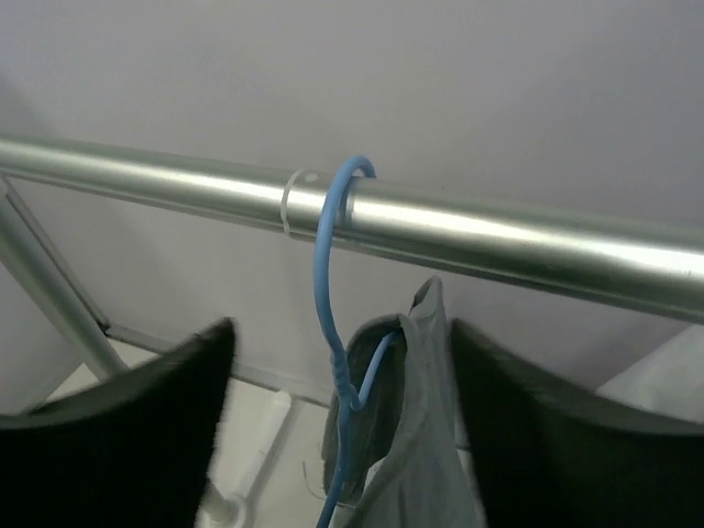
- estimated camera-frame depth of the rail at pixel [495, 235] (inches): 3.6
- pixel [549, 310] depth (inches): 16.2
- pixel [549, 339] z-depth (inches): 17.0
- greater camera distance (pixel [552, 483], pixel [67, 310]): pixel [67, 310]
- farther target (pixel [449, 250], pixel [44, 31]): pixel [44, 31]
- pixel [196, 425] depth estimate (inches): 4.3
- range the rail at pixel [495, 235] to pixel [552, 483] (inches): 1.9
